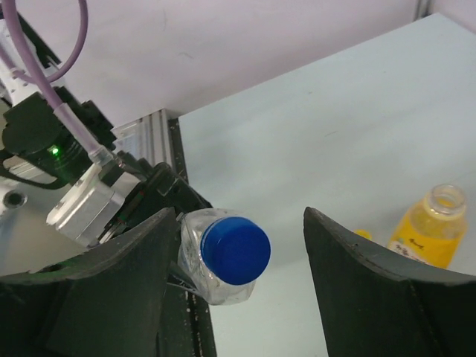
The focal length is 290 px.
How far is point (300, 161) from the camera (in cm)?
57.6
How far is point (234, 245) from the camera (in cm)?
13.0
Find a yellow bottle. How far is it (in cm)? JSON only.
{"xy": [430, 230], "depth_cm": 26.6}
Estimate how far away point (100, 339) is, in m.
0.073
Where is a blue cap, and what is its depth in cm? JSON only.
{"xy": [235, 247], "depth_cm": 13.0}
